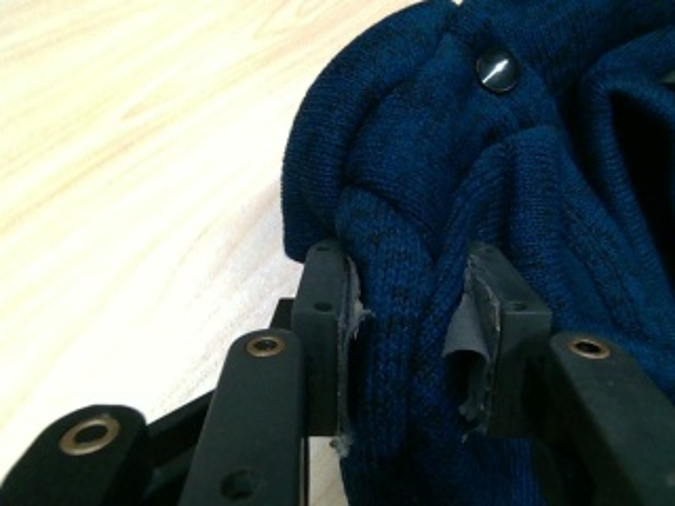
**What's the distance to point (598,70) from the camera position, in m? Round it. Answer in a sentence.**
It's roughly 0.12 m from the lens.

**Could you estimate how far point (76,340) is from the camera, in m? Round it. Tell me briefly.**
Approximately 0.15 m.

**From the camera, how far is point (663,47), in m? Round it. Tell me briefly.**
Looks like 0.12 m.

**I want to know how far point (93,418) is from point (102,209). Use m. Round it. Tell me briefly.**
Roughly 0.14 m.

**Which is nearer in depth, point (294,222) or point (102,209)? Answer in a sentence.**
Point (294,222) is in front.

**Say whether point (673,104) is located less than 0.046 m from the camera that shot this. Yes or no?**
No.

